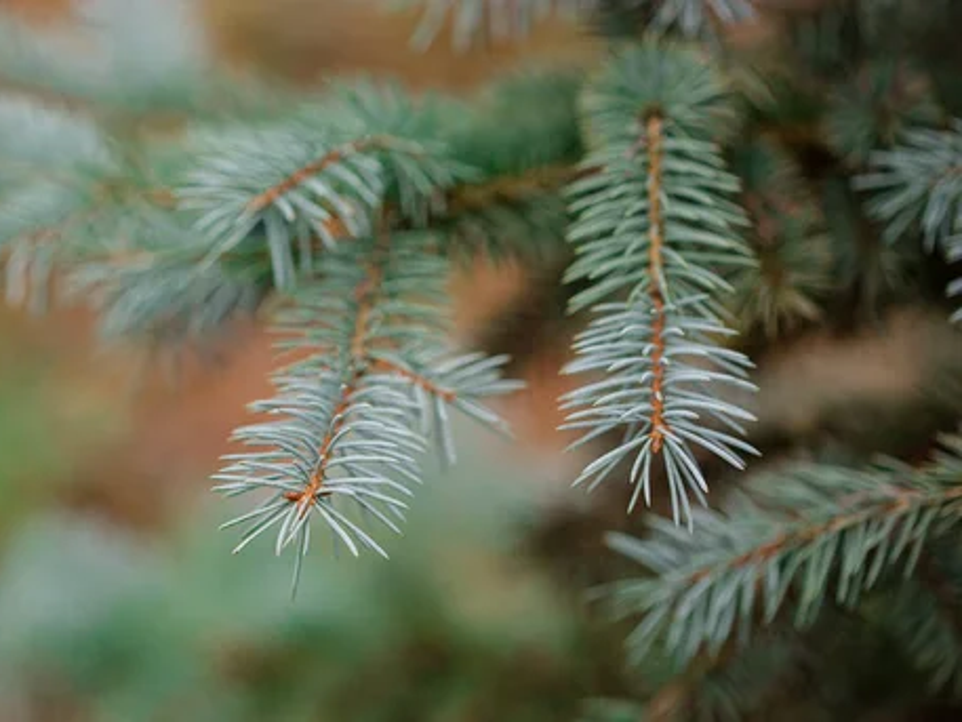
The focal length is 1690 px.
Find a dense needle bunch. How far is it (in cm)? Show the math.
Pixel: (655, 274)
Opposite edges: (651, 47), (676, 518)
Apparent span = √((676 − 651)² + (518 − 47)²) = 472 px
Real span ≈ 10.9 cm
Depth = focal length × real span ÷ apparent span = 1690 × 10.9 ÷ 472 = 39.0 cm
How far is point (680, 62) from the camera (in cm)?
41.9
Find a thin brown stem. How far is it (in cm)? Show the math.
Pixel: (655, 281)
Opposite edges: (651, 116), (655, 453)
Apparent span = √((655 − 651)² + (453 − 116)²) = 337 px
Real span ≈ 7.8 cm
Depth = focal length × real span ÷ apparent span = 1690 × 7.8 ÷ 337 = 39.1 cm
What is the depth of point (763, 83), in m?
0.463
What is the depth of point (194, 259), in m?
0.438
